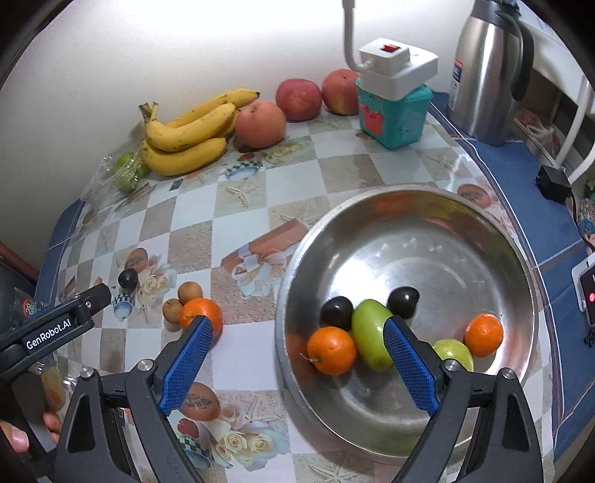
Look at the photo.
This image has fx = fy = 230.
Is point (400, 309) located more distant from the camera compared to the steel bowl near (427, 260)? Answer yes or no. no
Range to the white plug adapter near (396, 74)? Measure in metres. Approximately 0.152 m.
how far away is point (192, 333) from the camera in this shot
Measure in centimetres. Around 9.1 cm.
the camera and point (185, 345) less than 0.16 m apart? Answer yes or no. yes
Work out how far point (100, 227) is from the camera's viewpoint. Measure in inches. The camera is 12.3 in from point (100, 227).
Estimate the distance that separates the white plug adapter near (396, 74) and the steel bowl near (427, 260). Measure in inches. About 7.3 in apart.
